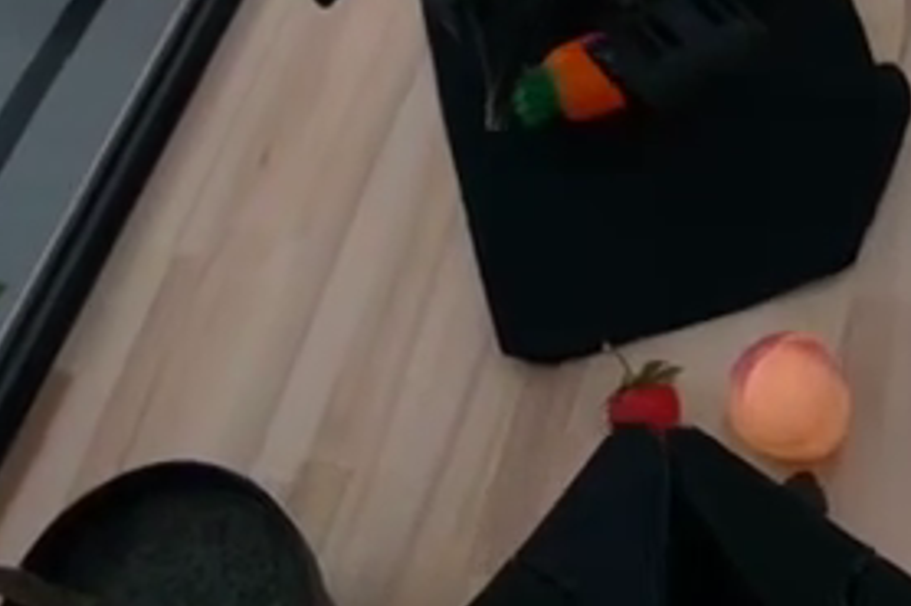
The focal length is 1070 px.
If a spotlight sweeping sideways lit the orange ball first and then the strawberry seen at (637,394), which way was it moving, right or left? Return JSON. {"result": "left"}
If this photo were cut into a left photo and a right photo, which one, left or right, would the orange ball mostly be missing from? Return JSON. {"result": "left"}
